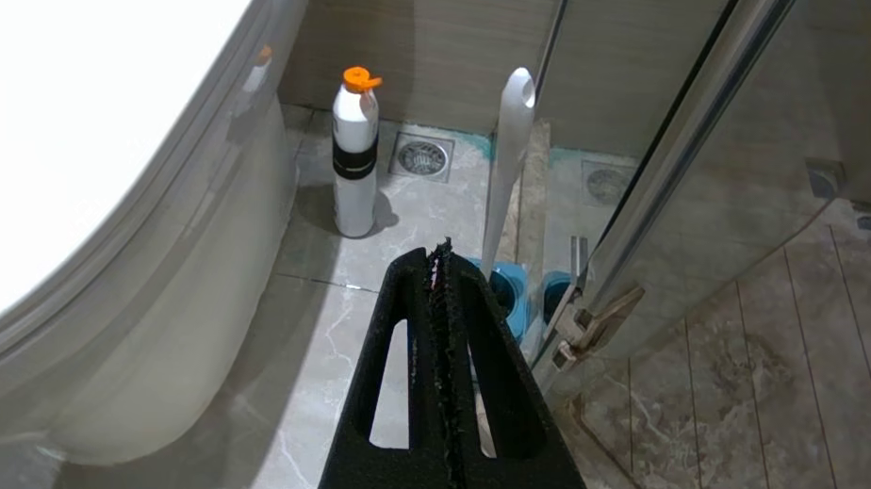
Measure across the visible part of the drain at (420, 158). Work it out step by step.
Actual span ~ 7.9 cm
Edge pixels: (398, 158), (446, 158)
Apparent span = 446 - 398 = 48 px
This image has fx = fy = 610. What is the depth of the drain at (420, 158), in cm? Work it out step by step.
Depth = focal length * actual span / apparent span = 610 * 7.9 / 48 = 100.4 cm
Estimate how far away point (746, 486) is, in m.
0.681
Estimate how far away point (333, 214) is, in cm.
92.2
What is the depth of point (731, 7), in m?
0.274
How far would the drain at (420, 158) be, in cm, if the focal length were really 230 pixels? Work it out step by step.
Depth = focal length * actual span / apparent span = 230 * 7.9 / 48 = 37.9 cm
